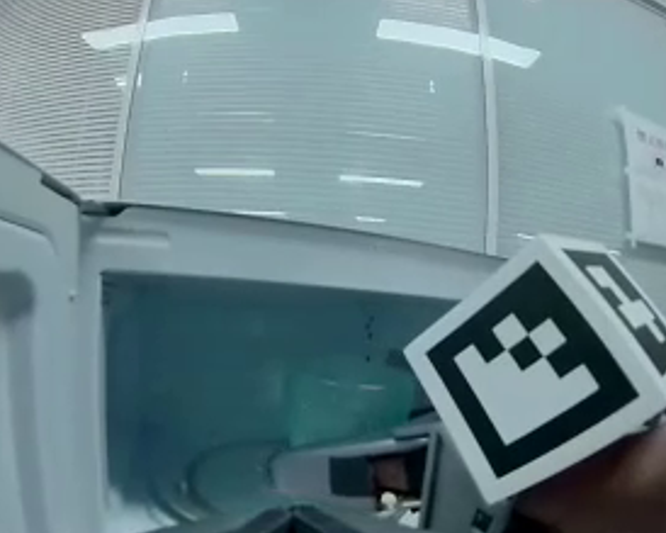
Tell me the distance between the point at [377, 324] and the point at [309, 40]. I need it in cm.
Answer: approximately 99.5 cm
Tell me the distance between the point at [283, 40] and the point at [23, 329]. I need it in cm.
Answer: approximately 121.0 cm
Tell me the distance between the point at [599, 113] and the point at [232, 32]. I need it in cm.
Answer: approximately 122.9 cm
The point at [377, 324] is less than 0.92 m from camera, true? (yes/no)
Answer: yes
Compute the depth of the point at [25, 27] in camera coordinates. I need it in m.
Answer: approximately 1.046 m
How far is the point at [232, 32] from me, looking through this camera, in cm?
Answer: approximately 106.7 cm
